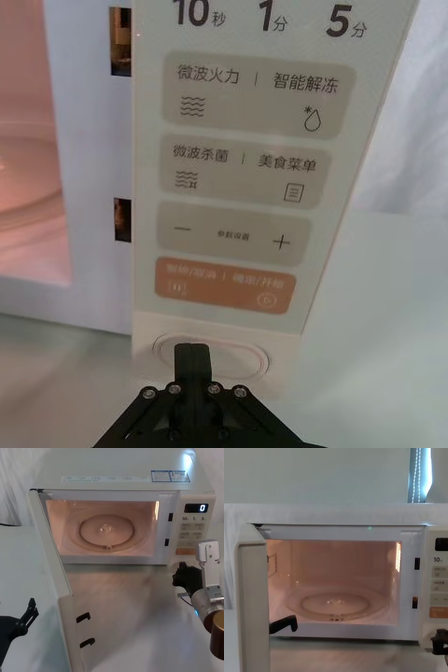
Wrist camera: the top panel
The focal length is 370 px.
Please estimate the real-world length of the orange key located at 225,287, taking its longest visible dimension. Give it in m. 0.058
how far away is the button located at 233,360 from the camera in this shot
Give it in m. 0.180
